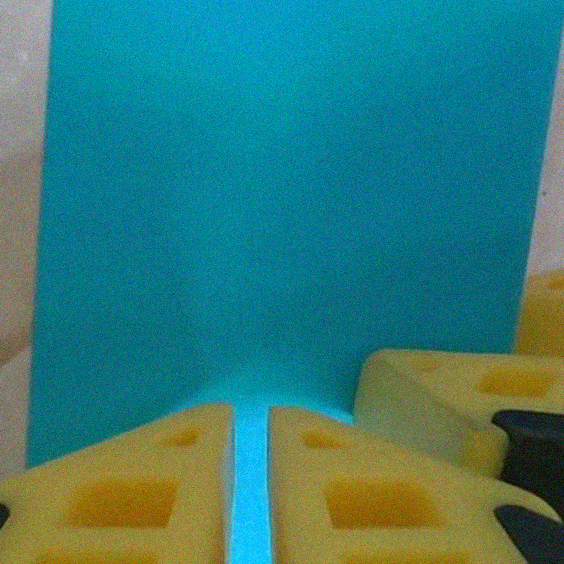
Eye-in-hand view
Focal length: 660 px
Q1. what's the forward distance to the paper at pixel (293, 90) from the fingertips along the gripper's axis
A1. Roughly 1.2 inches

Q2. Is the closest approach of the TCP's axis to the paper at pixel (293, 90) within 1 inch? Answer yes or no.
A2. No

